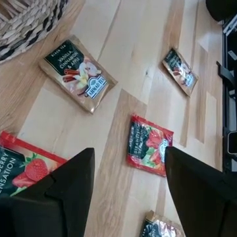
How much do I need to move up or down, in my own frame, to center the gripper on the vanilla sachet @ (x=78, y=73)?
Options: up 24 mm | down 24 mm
up 24 mm
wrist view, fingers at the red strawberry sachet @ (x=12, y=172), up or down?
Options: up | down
down
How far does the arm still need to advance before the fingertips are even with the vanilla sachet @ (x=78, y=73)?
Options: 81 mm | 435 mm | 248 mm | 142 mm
142 mm
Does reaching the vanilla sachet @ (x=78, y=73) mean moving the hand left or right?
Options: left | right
left
